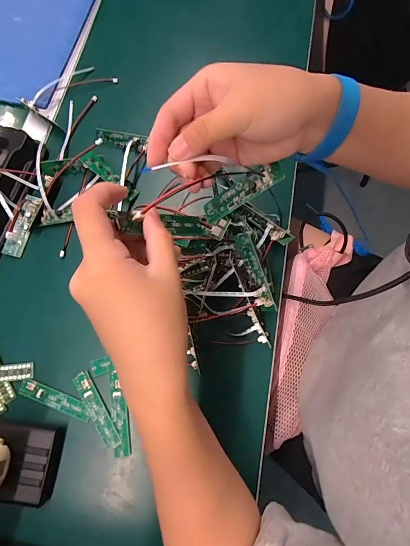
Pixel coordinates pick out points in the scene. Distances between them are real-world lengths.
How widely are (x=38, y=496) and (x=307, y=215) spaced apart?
53.0 centimetres

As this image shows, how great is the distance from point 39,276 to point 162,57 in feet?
1.244

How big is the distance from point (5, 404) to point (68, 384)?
0.226 feet

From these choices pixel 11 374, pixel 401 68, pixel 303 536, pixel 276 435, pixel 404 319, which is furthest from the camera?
pixel 401 68

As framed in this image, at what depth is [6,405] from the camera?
339 millimetres

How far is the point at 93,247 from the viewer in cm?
17.0

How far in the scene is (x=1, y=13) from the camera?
1.675ft

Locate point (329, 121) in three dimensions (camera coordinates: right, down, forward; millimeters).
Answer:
(89, -107, 224)

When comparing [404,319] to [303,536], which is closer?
[303,536]

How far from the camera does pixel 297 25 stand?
19.75 inches

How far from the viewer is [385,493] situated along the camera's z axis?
0.625ft

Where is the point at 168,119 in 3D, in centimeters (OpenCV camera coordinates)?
(-2.5, -10.5, 21.6)

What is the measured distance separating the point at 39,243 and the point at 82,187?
93 mm

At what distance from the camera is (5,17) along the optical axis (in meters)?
0.507

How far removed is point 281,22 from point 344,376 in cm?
53.8

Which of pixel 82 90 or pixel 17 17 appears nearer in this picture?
pixel 82 90

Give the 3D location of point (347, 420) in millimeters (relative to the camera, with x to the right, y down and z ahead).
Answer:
(107, 111, 238)

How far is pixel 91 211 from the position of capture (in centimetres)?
17.3

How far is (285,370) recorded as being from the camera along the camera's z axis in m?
0.392

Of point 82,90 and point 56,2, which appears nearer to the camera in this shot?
point 82,90

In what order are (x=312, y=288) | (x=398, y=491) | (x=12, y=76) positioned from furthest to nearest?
(x=12, y=76)
(x=312, y=288)
(x=398, y=491)

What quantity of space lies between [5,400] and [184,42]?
1.822 ft

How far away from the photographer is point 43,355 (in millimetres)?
356
